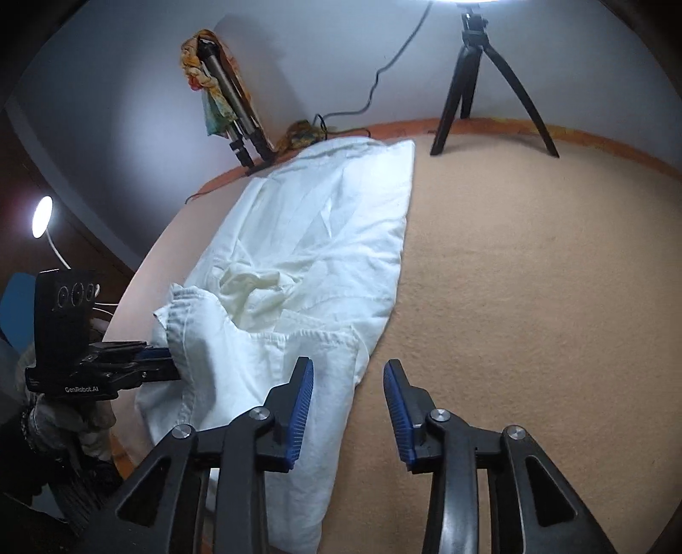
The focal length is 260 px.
1. How far does pixel [443, 276] lie from the point of view of this shot? Tell me briefly.
Maybe 18.4 cm.
2. How far does pixel [167, 174] lie from the point of view of this shot? Tell me briefly.
I'd say 65.0 cm.
3. Not the pixel distance, the real one: how far is pixel [527, 348] from pixel [350, 275]? Tell me briefly.
13.1 cm
4. How far into the scene is pixel [501, 336], counting from the camera? Tell me briefly.
It's 14.5 cm away.
5. the camera and pixel [226, 339] more than 7 cm apart? Reply YES or NO.
YES
6. How much extra depth does pixel [350, 275] have over pixel [527, 348]? Tell me briefly.
Roughly 5.4 cm farther from the camera.
7. What is the distance between the camera and pixel [266, 197]? Tell me briefly.
Somewhere near 33.8 cm.
